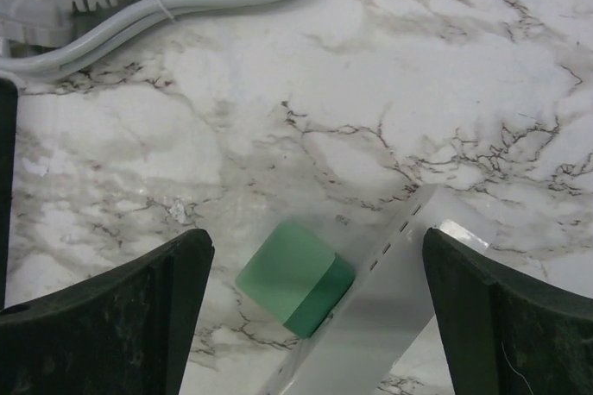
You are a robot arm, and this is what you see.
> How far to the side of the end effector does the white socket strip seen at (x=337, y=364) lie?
Roughly 0.9 cm right for the white socket strip.
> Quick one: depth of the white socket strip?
Looks like 15.5 cm.
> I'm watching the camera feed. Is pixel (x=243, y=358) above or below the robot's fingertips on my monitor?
Pixel (x=243, y=358) appears below the robot's fingertips in the image.
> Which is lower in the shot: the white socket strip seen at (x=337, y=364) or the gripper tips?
The white socket strip seen at (x=337, y=364) is lower in the shot.
